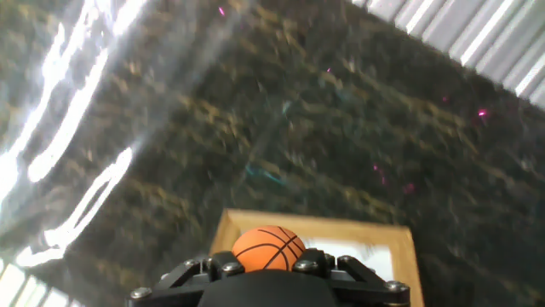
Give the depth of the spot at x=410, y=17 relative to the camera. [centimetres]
around 45.6 centimetres

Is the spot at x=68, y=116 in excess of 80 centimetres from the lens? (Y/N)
N

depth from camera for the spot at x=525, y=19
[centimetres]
around 43.5 centimetres

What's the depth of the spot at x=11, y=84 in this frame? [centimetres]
around 55.6 centimetres

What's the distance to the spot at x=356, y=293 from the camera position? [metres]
around 0.126 metres

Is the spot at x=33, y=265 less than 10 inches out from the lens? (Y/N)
N

